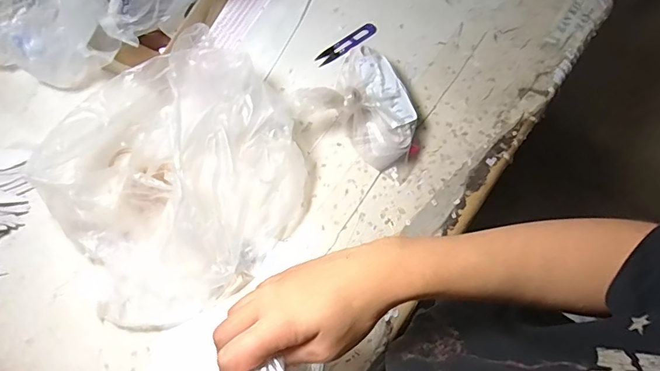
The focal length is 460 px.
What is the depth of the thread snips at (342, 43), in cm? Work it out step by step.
Edges: (318, 64), (376, 27)
Actual size ≈ 10.3 cm
Size in pixels = sqrt((376 - 318)^2 + (64 - 27)^2) = 69 px
Distance = focal length * actual size / size in pixels = 460 * 10.3 / 69 = 68.7 cm
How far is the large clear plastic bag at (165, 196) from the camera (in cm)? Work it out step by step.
Edges: (67, 237), (281, 96)
Actual size ≈ 30.1 cm
Size in pixels = sqrt((281 - 67)^2 + (237 - 96)^2) = 256 px
Distance = focal length * actual size / size in pixels = 460 * 30.1 / 256 = 54.1 cm
